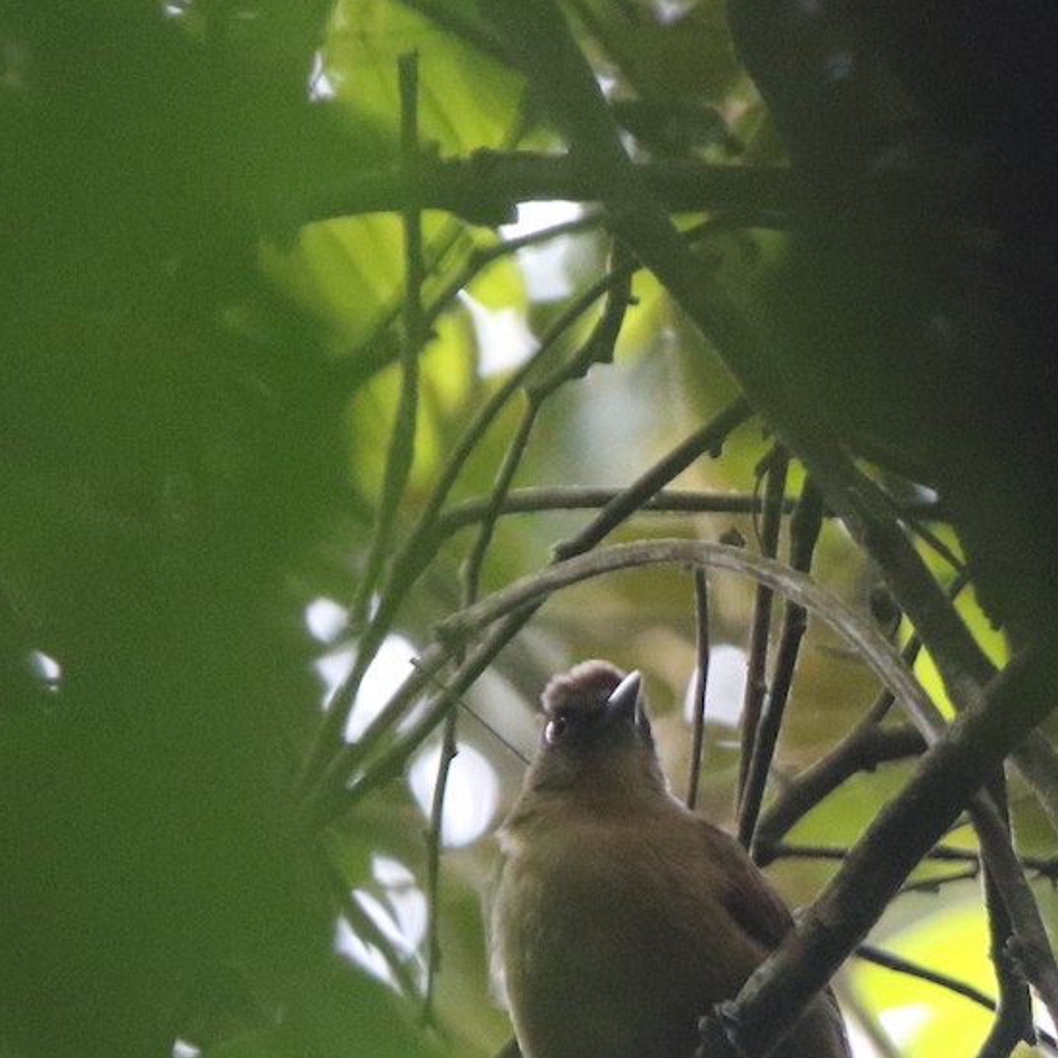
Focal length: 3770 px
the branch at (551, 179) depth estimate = 89.2 cm
